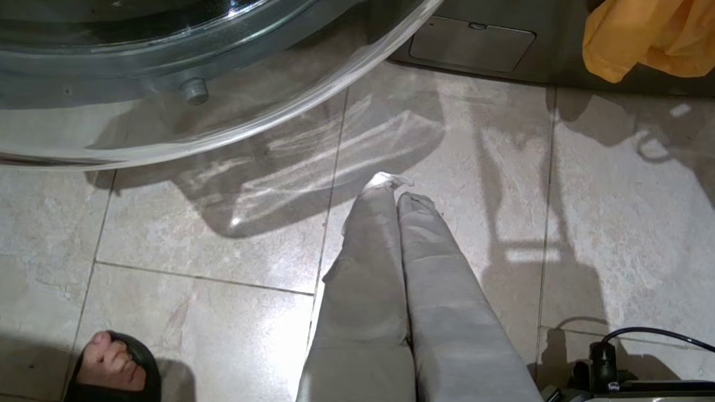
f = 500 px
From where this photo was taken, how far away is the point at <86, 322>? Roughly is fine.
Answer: Roughly 719 mm
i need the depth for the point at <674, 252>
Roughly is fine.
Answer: Roughly 765 mm
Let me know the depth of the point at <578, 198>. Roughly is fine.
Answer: Roughly 781 mm
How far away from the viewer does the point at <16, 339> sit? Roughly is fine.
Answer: Roughly 711 mm
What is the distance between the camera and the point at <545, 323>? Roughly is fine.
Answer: Roughly 735 mm
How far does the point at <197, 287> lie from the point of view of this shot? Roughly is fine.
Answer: Roughly 734 mm
